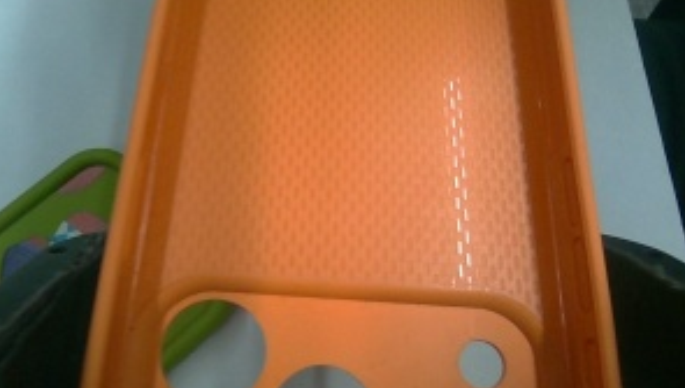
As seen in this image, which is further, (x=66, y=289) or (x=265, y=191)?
(x=265, y=191)

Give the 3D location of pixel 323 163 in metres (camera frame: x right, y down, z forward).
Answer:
(-0.004, -0.006, 0.098)

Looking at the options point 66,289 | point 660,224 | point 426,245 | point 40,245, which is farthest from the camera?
point 660,224

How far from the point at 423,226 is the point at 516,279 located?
1.9 cm

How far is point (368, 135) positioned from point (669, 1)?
49.7 cm

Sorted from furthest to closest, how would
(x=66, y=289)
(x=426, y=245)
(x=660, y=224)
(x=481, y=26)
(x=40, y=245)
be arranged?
(x=660, y=224)
(x=40, y=245)
(x=481, y=26)
(x=426, y=245)
(x=66, y=289)

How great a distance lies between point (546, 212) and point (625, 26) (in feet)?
0.544

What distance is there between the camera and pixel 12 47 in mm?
186

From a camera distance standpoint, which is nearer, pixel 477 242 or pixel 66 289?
pixel 66 289

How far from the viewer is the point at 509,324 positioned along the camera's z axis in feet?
0.259

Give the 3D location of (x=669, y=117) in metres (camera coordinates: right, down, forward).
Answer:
(0.184, -0.043, 0.302)

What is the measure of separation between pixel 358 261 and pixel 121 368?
1.70 inches

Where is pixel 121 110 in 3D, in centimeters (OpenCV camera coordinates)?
(-8.3, -3.1, 18.3)

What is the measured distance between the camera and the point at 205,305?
15.1 cm

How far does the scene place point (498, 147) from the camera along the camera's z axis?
0.337 ft

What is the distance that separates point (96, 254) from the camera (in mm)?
75

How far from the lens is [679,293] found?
0.240 ft

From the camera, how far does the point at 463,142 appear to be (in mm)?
103

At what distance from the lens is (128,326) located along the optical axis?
0.238 feet

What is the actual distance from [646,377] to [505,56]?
67 mm

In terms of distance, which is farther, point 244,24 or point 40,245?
point 40,245

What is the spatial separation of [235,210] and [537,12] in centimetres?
7.1

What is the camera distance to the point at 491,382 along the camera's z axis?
16.5 centimetres
